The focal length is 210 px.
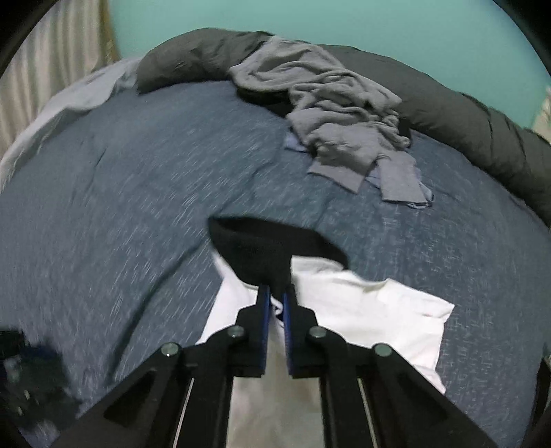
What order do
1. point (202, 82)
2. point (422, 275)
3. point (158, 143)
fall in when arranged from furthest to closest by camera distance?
point (202, 82) → point (158, 143) → point (422, 275)

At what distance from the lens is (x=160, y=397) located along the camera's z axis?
4.1cm

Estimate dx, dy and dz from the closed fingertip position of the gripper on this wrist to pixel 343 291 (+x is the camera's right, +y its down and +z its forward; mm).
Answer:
(50, 5, 21)

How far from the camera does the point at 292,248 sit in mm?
169

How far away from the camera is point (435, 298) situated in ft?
0.56

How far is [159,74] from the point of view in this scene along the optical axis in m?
0.53

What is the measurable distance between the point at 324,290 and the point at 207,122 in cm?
40.0

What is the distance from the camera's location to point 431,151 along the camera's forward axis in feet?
1.27

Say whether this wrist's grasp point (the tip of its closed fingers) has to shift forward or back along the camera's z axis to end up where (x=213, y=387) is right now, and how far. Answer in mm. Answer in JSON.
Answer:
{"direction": "back", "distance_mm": 80}

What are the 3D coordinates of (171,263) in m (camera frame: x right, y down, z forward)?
(-0.104, 0.027, 0.192)

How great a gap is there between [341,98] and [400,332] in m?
0.34

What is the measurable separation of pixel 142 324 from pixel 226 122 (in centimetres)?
38.8

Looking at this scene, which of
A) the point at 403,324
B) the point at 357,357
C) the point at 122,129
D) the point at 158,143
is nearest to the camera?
the point at 357,357

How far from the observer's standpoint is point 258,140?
13.29 inches

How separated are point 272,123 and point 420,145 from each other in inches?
14.35

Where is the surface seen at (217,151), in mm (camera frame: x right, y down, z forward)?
(-94, -136, 312)

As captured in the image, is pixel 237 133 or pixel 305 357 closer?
pixel 305 357

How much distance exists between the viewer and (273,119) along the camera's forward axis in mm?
395

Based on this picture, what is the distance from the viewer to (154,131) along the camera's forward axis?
14.51 inches

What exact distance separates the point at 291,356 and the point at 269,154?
0.30 metres

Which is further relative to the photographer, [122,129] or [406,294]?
[122,129]

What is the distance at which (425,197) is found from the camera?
0.860 feet

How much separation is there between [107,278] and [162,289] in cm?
7.6

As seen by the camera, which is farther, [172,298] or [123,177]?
[123,177]

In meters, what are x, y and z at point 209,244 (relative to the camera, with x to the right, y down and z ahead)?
(-0.067, 0.009, 0.209)

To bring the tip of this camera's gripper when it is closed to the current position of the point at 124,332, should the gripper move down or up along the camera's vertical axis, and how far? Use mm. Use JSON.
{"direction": "down", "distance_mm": 53}

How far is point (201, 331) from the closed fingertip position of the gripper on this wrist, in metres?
0.08
